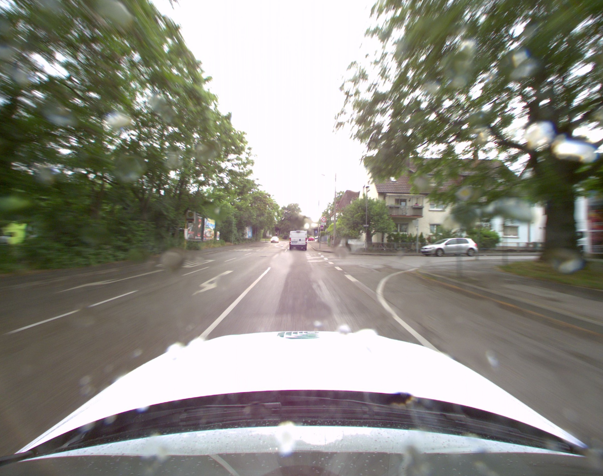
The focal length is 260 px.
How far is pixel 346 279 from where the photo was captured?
926cm

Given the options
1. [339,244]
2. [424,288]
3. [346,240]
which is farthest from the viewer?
[339,244]

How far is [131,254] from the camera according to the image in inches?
537

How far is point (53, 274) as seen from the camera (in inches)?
338

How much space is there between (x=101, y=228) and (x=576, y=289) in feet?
57.9

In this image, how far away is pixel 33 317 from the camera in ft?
15.7

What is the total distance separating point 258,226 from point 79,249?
42173mm

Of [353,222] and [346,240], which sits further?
[346,240]

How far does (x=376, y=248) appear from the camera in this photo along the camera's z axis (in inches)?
1101

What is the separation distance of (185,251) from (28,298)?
48.9 ft

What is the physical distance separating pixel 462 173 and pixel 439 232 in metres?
18.0

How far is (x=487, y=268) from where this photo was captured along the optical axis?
37.0ft

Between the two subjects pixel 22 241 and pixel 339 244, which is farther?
pixel 339 244

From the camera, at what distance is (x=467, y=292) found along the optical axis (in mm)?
7236

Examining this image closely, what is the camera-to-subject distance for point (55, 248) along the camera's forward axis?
9.59 meters

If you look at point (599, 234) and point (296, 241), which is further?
point (296, 241)

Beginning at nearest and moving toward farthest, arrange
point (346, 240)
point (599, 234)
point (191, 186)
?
point (599, 234) → point (191, 186) → point (346, 240)

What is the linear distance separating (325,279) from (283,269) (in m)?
3.62

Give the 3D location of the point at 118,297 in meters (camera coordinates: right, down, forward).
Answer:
(-4.62, 1.49, 6.35)

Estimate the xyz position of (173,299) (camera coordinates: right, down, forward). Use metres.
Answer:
(-3.20, 1.53, 6.34)

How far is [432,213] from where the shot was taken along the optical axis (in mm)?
28200

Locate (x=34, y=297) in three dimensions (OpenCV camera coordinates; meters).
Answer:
(-6.73, 1.49, 6.27)

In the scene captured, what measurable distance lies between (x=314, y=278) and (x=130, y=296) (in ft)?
19.0
